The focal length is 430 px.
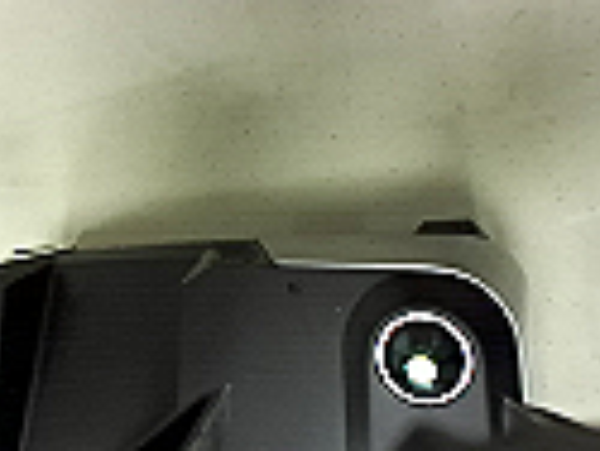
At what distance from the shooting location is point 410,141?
1.782 ft

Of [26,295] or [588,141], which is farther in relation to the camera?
[588,141]

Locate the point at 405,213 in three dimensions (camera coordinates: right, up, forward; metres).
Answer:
(0.132, 0.015, 0.542)

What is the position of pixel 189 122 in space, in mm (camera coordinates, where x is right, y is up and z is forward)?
(-164, 155, 648)

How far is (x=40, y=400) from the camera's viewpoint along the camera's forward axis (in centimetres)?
40.4

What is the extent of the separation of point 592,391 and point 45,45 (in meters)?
0.941

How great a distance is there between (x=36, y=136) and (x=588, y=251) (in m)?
0.839

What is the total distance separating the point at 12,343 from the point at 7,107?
558 millimetres

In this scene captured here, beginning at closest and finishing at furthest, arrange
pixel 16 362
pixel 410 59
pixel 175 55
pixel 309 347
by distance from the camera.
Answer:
pixel 309 347 → pixel 16 362 → pixel 410 59 → pixel 175 55

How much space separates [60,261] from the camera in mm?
435

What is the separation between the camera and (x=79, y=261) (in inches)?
16.80

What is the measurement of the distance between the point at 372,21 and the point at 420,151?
7.20 inches

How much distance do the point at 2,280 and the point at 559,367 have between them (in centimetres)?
57.2

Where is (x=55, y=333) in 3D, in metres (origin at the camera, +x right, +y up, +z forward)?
(-0.234, -0.104, 0.416)

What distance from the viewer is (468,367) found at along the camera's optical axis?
0.792ft

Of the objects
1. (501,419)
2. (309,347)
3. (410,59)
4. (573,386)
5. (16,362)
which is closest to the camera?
(501,419)

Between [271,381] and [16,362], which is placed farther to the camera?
[16,362]

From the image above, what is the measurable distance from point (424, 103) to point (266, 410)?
41.2cm

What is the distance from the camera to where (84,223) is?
713 millimetres

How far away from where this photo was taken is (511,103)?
19.94 inches

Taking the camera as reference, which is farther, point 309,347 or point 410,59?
point 410,59

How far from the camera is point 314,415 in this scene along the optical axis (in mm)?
279

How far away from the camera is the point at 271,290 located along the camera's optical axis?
299 millimetres
